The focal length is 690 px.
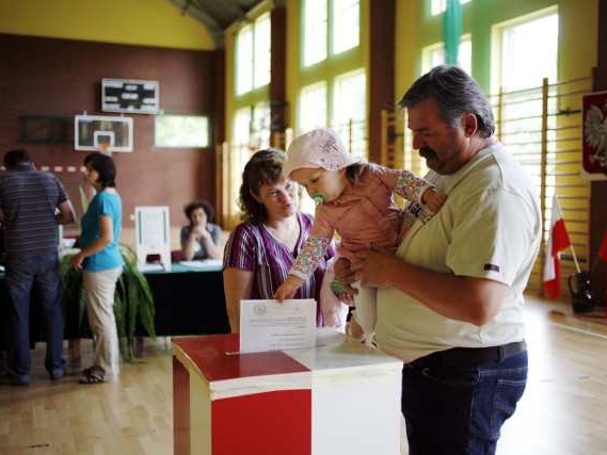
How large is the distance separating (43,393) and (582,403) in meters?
3.36

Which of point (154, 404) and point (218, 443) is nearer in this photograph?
point (218, 443)

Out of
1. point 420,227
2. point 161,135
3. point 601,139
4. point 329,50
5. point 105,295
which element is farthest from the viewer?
point 161,135

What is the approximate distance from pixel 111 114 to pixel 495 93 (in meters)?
11.6

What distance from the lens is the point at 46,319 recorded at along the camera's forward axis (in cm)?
470

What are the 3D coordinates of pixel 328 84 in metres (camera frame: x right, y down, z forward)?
(0.47, -2.75, 13.27)

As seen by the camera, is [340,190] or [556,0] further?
[556,0]

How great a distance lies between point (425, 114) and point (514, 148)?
7.51 m

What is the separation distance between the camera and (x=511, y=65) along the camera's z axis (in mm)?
8782

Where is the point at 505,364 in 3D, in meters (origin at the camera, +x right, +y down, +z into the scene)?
(0.48, 0.32, 1.62)

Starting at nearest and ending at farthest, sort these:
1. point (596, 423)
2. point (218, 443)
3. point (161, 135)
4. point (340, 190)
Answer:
point (218, 443)
point (340, 190)
point (596, 423)
point (161, 135)

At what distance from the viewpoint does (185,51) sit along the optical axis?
60.3ft

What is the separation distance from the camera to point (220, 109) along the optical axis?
61.3 ft

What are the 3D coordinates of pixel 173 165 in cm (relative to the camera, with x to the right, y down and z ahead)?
(-344, -164, 1831)

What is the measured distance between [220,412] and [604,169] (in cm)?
661

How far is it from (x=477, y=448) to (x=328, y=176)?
0.83m

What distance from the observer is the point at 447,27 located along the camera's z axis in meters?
8.88

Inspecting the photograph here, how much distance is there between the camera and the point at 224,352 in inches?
66.3

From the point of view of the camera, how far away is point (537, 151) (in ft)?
26.8

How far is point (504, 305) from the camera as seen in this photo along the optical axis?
1.57 m

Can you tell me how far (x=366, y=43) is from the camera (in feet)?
37.7

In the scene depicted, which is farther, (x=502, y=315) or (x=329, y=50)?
(x=329, y=50)

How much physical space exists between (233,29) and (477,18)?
10.1 metres
